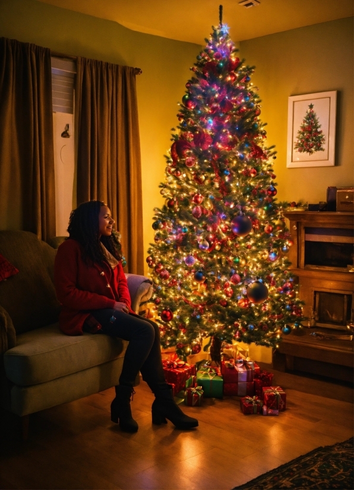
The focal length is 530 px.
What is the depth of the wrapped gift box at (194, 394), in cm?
347.9
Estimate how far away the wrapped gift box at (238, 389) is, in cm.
367.0
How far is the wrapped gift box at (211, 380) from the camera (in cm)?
362.7
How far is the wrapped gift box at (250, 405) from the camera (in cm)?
336.1
